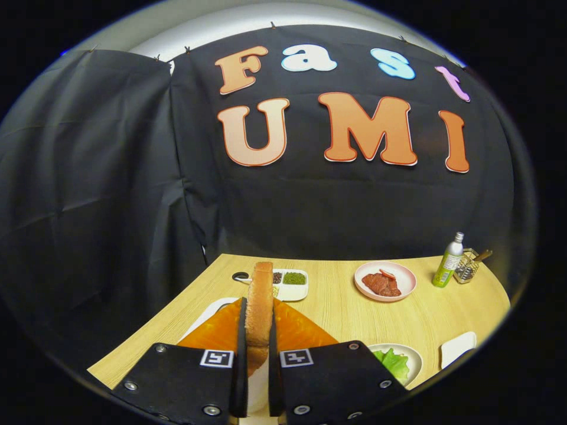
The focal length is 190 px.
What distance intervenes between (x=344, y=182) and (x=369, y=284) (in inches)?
16.76

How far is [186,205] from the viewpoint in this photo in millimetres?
877

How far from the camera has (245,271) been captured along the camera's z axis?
634 millimetres

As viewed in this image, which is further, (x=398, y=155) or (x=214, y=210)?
(x=214, y=210)

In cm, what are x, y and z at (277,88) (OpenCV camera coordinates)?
(-0.1, -59.2, 65.0)

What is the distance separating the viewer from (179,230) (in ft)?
2.777

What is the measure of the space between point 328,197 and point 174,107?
3.067 ft

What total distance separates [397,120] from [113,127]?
3.706ft

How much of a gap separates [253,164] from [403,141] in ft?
2.049

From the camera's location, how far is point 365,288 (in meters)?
0.497

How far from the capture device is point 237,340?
7.8 cm

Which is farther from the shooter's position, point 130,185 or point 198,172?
point 198,172

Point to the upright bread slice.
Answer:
(258, 304)

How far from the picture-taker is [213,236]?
978 mm

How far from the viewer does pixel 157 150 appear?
0.723m

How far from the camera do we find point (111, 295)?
1.537ft

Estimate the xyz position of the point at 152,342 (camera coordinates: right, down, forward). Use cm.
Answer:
(-28.3, 33.9, 25.8)
